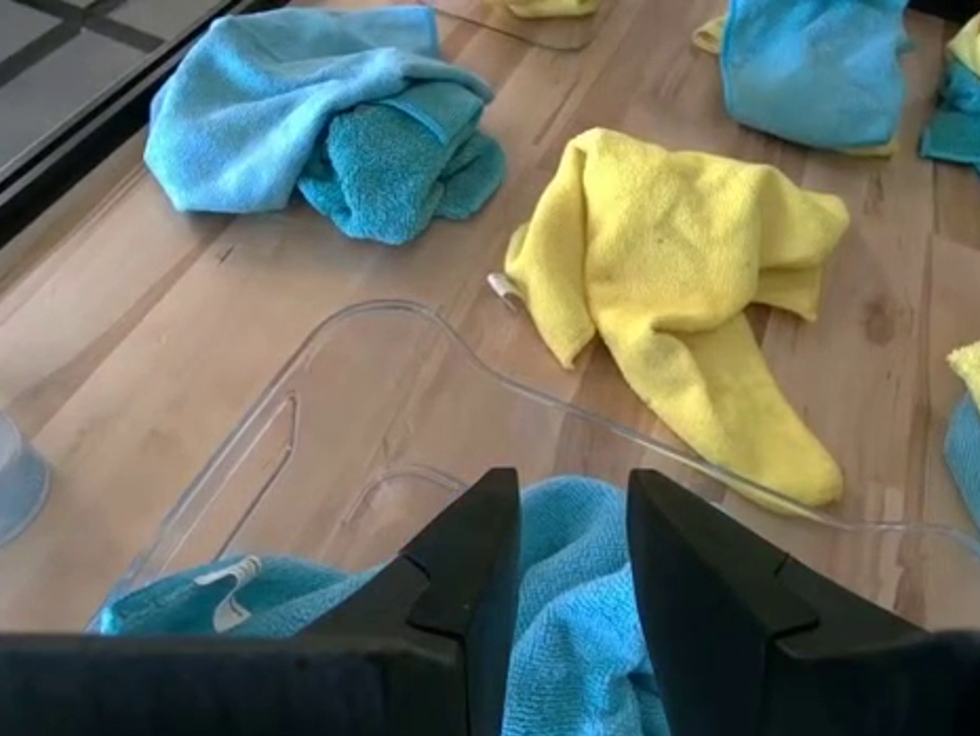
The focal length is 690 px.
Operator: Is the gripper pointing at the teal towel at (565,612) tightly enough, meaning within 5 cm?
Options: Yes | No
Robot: No
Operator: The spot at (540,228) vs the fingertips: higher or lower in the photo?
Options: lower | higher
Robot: higher
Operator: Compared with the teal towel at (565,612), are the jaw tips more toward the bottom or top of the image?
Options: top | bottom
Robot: top
